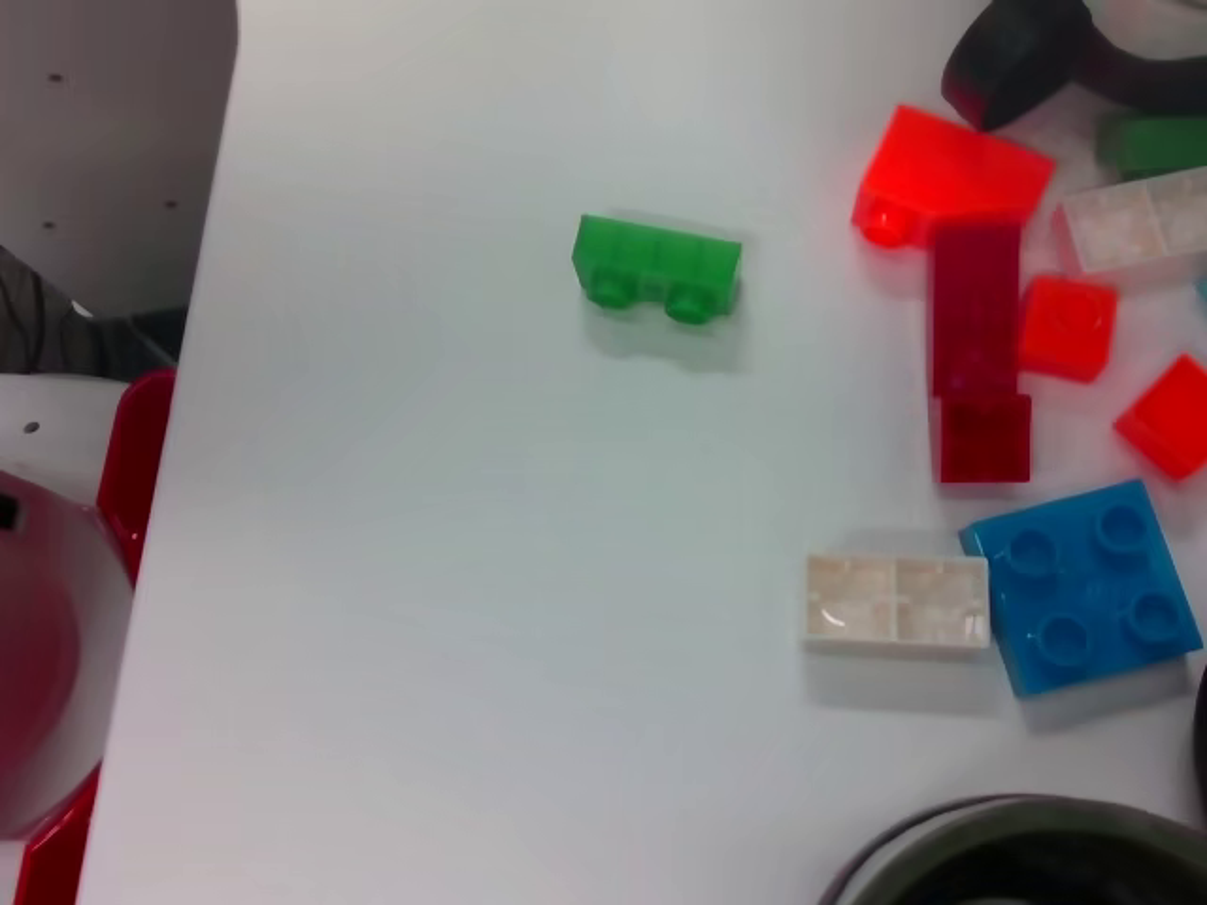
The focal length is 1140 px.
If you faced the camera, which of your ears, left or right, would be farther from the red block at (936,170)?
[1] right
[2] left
[1]

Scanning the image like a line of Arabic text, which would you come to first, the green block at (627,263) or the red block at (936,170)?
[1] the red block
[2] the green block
[1]

